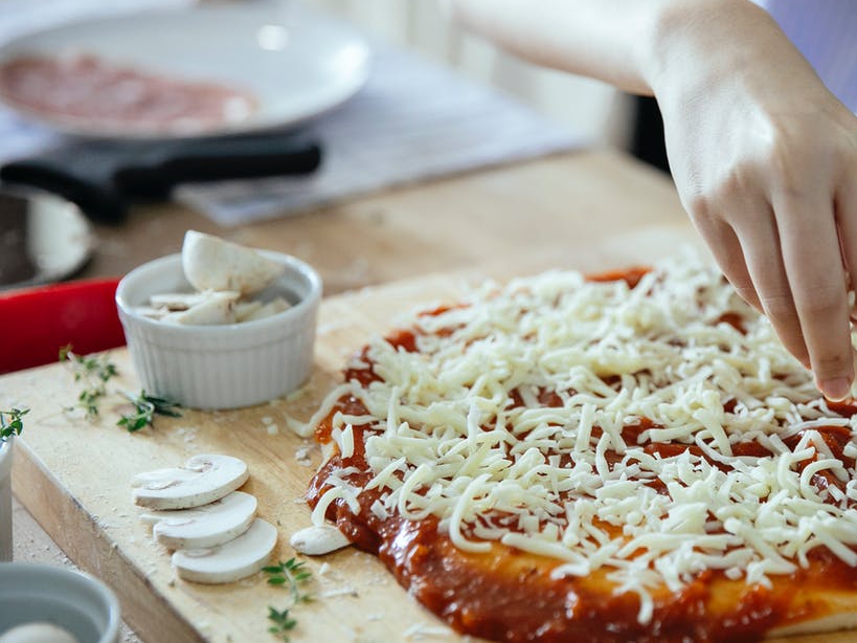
Estimate the physical length of the mushroom slice at [189, 482] from the picture. (Unit: cm) Return JSON.
=> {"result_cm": 4.6}
What's your best estimate of how long the sliced mushroom at [203, 523] is? (Unit: cm) Return JSON.
=> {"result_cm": 3.9}
Can the hand, opened 5.6cm, get around the white ceramic ramekin at [221, 347]? Return JSON.
=> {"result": false}
